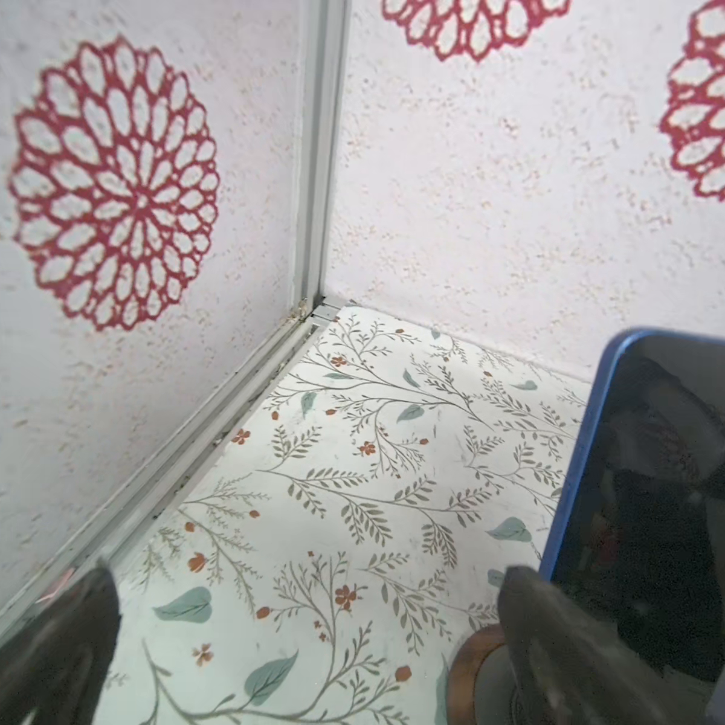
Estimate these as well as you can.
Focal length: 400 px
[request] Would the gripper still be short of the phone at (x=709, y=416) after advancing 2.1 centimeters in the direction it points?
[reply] Yes.
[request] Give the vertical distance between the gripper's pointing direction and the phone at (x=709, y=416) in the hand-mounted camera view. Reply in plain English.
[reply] Target offset 1.2 centimeters up.
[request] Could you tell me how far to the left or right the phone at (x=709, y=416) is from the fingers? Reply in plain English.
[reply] From here, 13.2 centimeters to the right.
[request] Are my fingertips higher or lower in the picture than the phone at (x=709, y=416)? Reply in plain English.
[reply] The fingertips are lower in the picture.
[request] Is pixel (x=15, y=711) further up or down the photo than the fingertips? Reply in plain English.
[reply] Pixel (x=15, y=711) is further down in the photo.
